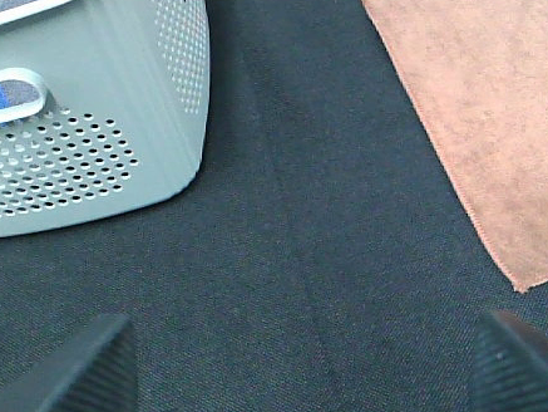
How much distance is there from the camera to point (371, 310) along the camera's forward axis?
38.0 centimetres

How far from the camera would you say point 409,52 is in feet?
1.708

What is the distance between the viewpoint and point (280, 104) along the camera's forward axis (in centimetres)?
51.0

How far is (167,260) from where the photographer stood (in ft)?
1.427

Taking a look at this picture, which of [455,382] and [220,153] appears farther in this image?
[220,153]

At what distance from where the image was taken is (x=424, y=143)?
1.494 feet

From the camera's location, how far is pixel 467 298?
1.224ft

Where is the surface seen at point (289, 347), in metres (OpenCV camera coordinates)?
(0.009, 0.085, 0.376)

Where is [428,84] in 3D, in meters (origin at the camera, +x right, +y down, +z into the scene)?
(0.124, -0.098, 0.493)

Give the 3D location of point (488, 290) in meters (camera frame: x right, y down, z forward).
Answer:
(0.131, 0.052, 0.374)

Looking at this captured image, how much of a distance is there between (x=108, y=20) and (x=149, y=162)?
11.1 centimetres

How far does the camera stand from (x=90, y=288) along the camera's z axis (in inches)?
17.09

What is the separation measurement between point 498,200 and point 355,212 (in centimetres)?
9.7

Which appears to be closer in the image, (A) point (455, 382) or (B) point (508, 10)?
(A) point (455, 382)

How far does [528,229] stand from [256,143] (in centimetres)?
21.1

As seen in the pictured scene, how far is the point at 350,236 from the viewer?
417mm

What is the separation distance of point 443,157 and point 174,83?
196 millimetres

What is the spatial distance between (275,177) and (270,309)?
110 mm

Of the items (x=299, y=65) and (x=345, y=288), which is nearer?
(x=345, y=288)

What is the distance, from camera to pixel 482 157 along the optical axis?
438mm

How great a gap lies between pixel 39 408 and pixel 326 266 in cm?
32.8
